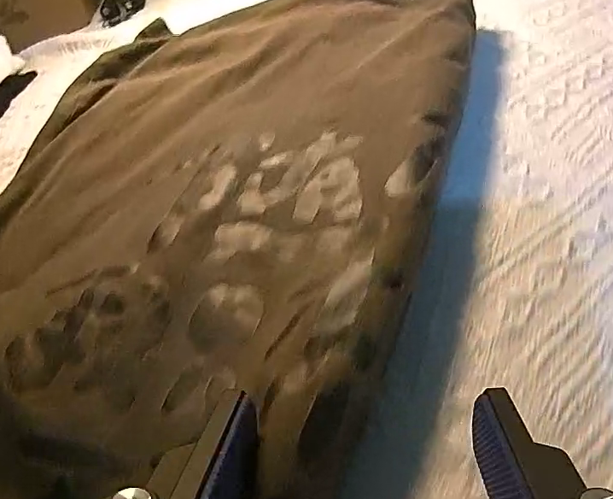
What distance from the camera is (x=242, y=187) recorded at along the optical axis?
0.661ft

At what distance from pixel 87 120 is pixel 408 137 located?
195mm

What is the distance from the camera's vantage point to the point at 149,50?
0.321 metres

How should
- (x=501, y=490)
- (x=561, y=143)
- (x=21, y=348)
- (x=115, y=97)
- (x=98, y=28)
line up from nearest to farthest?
(x=501, y=490) → (x=21, y=348) → (x=561, y=143) → (x=115, y=97) → (x=98, y=28)

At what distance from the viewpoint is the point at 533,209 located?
0.177 metres

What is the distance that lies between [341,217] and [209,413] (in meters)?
0.076

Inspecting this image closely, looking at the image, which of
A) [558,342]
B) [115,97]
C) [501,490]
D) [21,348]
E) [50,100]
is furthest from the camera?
[50,100]

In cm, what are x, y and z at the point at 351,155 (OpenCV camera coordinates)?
(1.7, -3.6, 19.6)

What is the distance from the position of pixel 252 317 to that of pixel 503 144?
126mm

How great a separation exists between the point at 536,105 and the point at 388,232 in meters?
0.115

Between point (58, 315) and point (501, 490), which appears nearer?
point (501, 490)

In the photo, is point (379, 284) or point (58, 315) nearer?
point (379, 284)

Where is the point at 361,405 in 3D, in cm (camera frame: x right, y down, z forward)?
(1.4, 4.0, 12.9)

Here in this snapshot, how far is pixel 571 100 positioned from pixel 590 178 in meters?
0.056

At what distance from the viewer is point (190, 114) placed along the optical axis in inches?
10.15

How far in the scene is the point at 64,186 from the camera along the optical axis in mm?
246

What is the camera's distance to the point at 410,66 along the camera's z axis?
0.733ft

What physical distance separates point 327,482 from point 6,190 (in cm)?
24.3

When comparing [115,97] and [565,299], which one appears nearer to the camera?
[565,299]

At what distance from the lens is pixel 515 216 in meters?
0.176

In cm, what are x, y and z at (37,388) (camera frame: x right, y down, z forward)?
(-8.9, 4.4, 15.1)

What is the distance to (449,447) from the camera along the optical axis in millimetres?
129

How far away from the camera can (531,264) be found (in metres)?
0.161
